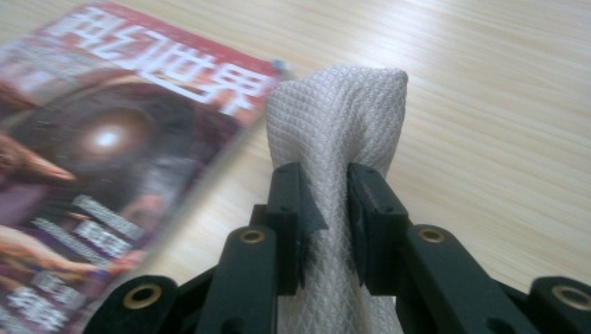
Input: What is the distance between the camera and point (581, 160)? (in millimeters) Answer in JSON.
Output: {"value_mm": 192}
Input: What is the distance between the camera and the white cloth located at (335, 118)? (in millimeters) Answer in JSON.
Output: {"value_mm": 85}
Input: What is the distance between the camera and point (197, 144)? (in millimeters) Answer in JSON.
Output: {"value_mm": 170}
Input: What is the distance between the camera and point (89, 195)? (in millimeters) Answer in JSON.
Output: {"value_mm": 150}
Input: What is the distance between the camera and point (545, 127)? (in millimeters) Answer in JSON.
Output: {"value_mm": 205}
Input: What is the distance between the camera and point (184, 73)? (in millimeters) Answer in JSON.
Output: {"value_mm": 200}
